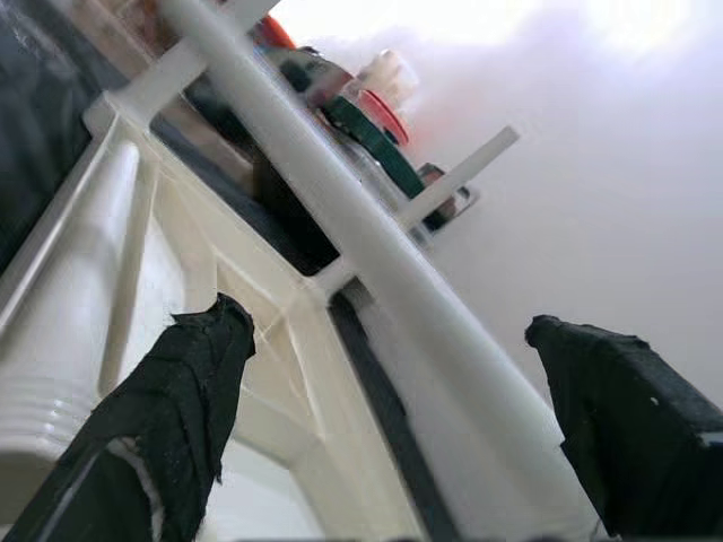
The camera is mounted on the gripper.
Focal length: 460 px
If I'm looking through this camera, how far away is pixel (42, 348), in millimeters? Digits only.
166
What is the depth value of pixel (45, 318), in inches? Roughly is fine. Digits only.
7
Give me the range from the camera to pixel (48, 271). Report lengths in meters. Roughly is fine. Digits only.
0.20
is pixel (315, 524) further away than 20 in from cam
No
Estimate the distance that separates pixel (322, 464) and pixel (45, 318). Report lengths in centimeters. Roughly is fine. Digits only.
24
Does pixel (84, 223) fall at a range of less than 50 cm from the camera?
Yes
